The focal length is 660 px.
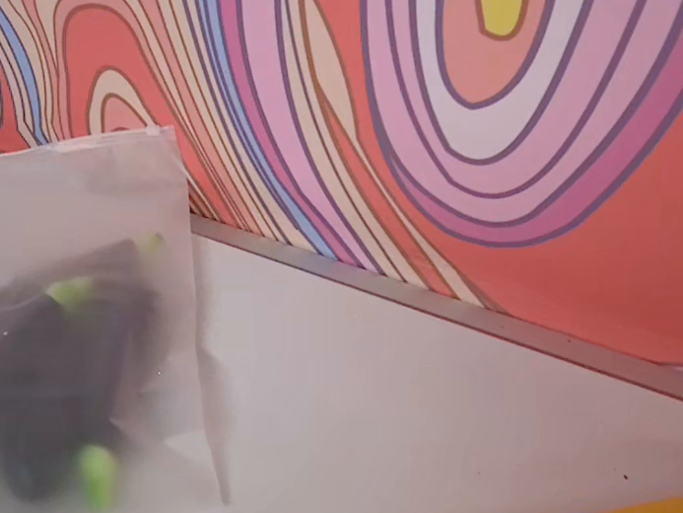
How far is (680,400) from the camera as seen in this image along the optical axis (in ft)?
1.517

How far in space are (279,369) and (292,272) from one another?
0.090 m

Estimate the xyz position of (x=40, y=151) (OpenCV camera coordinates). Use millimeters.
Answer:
(-264, -86, 550)

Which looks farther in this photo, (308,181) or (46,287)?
(308,181)

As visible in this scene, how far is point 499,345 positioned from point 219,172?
0.847ft

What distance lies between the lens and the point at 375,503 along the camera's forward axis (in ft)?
1.287

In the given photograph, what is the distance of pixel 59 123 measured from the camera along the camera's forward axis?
60.7 cm

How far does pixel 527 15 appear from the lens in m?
0.403

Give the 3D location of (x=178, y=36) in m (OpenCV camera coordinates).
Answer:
(-0.127, -0.155, 0.504)

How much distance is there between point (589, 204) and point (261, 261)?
0.233 metres

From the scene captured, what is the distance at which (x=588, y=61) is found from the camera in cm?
40.5

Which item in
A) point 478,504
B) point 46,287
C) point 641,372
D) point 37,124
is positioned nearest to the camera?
point 478,504

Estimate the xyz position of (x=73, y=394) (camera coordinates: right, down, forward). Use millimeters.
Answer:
(-169, 80, 388)

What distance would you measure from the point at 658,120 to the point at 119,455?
35.6cm

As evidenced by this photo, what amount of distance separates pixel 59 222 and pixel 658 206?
414 mm

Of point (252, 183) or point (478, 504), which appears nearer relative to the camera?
point (478, 504)

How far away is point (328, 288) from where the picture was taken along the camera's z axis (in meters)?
0.512

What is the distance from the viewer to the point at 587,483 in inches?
16.12

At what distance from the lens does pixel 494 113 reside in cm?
44.3

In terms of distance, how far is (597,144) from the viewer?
0.428 meters

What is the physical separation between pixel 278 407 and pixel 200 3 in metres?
0.273

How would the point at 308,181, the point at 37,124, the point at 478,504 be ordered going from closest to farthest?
the point at 478,504 → the point at 308,181 → the point at 37,124

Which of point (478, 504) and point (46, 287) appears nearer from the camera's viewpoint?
point (478, 504)
